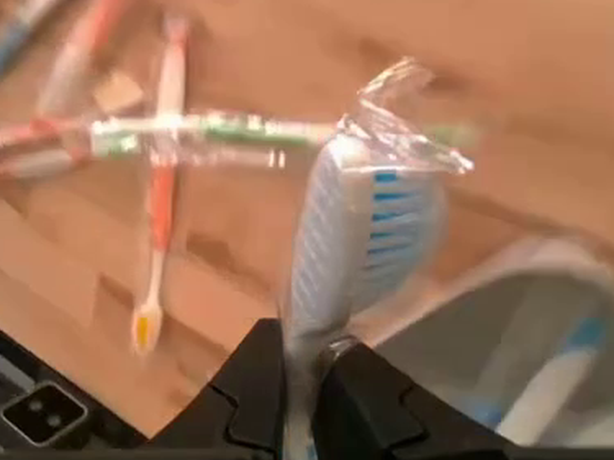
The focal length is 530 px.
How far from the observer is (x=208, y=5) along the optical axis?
0.847ft

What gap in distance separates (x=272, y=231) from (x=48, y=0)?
0.185 meters

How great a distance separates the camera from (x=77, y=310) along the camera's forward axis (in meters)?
0.340

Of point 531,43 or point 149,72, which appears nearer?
point 531,43

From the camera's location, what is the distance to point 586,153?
0.691 ft

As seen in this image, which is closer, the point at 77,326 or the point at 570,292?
the point at 570,292

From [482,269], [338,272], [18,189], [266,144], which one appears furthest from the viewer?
[18,189]

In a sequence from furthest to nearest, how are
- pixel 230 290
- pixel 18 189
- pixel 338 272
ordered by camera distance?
1. pixel 18 189
2. pixel 230 290
3. pixel 338 272

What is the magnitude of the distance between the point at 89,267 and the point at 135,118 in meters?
0.108

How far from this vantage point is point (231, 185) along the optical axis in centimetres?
27.4

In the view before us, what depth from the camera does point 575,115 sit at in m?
0.210

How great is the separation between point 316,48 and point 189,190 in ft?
0.329

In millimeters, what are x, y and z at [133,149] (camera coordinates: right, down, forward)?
(-92, -42, 272)

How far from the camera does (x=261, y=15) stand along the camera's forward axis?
0.818 feet

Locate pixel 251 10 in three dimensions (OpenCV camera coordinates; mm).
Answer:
(-27, -103, 250)

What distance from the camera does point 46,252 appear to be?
0.340 metres

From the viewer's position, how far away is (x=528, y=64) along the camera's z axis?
0.696 feet

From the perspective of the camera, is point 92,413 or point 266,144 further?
point 92,413

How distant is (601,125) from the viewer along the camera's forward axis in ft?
0.680

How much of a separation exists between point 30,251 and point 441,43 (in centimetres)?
28.8

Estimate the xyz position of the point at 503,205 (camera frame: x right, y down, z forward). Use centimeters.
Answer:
(7.9, -1.0, 22.6)

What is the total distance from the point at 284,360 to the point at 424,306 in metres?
0.169

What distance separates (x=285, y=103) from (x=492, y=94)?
0.090 metres
